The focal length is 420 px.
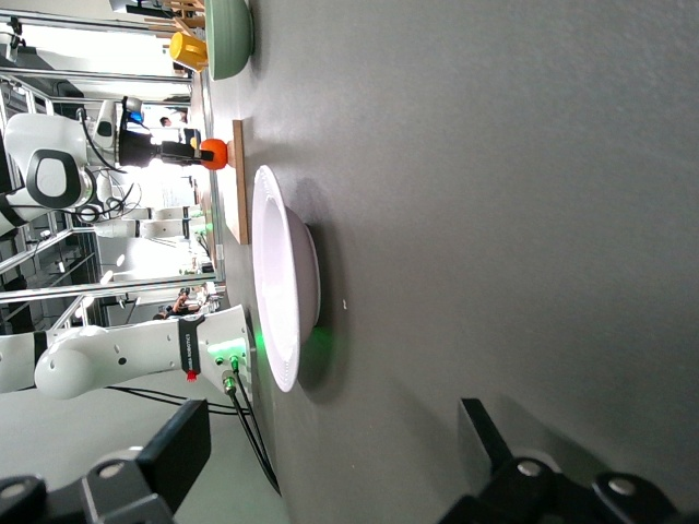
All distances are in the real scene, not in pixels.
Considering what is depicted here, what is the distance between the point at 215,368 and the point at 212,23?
65.3cm

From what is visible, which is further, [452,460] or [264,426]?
[264,426]

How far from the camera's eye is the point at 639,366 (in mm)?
108

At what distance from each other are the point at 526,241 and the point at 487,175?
0.102 feet

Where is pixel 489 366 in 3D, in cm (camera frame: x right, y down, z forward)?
(5.4, 4.0, 16.6)

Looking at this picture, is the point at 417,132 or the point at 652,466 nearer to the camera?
the point at 652,466

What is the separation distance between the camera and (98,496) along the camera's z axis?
97 millimetres

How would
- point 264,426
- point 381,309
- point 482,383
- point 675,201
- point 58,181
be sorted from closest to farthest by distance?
point 675,201
point 482,383
point 381,309
point 58,181
point 264,426

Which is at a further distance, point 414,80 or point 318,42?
point 318,42

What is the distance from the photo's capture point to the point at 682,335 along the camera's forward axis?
0.322ft

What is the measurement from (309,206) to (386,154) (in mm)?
168

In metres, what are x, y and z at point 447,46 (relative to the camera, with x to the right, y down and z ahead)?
(0.039, -0.090, 0.174)

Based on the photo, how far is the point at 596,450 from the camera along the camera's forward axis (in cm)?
12.2

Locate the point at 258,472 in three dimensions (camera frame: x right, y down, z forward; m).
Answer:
(-0.181, 0.399, 0.802)

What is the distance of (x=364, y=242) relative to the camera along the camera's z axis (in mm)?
276

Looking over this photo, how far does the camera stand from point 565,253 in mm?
127

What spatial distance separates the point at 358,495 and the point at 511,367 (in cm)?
23.0

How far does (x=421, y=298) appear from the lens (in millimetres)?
212

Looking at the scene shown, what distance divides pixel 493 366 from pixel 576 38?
0.114 meters

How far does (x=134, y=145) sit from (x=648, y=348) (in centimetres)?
80.9

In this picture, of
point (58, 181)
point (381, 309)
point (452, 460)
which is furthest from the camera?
point (58, 181)

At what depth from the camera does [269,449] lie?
807 mm

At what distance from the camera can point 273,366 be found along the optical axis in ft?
1.469
